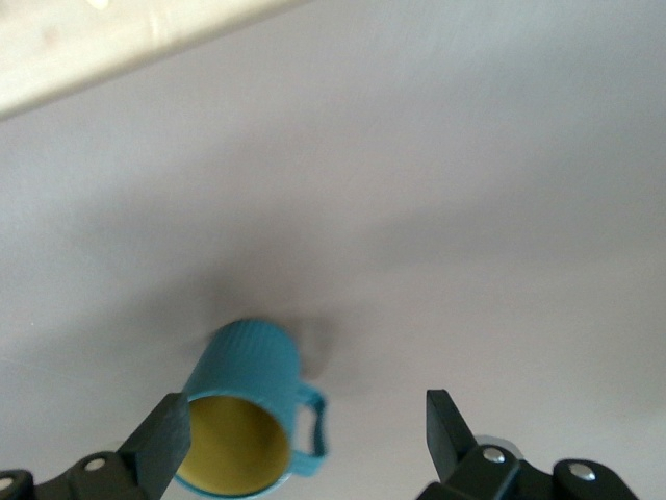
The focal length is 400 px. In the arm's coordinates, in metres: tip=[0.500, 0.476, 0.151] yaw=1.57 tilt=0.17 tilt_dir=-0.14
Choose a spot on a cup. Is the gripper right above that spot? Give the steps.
Cup: pixel (246, 391)
Going straight down, the gripper lands at: (324, 270)
Error right in the picture: about -0.038 m
Error up in the picture: about -0.029 m
Picture right, in the arm's axes = (cos(yaw), sin(yaw)) = (cos(1.57), sin(1.57)) = (0.001, 1.000)
Picture up, in the arm's axes = (-sin(yaw), cos(yaw)) = (-1.000, 0.001)
Move = error right * picture right + error up * picture up = -0.038 * (0.001, 1.000) + (-0.029) * (-1.000, 0.001) = (0.029, -0.038) m
New position = tip + move = (0.500, 0.476) + (0.029, -0.038) = (0.529, 0.438) m
Distance to move = sqrt(0.029^2 + (-0.038)^2) = 0.048 m
Lined up (within 0.02 m)? 0.048 >= 0.02, so no
